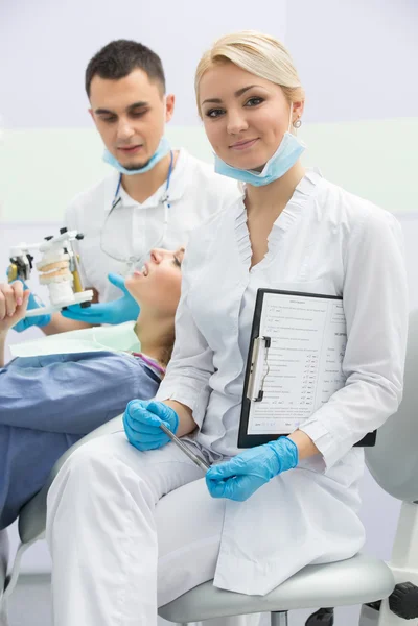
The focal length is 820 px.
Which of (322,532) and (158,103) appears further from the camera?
(158,103)

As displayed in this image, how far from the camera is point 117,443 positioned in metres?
1.50

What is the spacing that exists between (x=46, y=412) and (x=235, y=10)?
1.86 metres

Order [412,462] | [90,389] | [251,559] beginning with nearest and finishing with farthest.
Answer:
[251,559], [412,462], [90,389]

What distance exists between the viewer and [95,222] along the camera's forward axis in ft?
8.43

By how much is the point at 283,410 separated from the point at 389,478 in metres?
0.36

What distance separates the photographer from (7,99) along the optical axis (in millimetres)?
3084

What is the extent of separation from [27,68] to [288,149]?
1.84 meters

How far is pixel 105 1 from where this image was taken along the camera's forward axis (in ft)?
10.1

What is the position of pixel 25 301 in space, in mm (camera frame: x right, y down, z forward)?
(-459, -30, 2059)

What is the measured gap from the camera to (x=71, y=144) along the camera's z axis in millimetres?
3088

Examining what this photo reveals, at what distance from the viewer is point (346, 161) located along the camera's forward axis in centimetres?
296

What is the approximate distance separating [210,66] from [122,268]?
3.36 ft

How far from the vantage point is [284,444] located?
1.36m

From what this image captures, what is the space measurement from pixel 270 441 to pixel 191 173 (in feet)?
4.25

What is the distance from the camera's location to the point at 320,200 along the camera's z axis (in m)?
1.55

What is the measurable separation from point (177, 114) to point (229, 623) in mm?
1954

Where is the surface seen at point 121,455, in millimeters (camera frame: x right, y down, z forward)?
(-154, 252, 1455)

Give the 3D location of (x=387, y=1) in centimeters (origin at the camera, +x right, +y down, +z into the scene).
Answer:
(63, -110, 291)

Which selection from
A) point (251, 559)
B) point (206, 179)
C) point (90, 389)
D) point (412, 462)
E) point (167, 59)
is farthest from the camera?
point (167, 59)

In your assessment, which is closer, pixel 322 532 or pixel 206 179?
pixel 322 532

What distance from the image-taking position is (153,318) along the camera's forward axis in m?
2.14
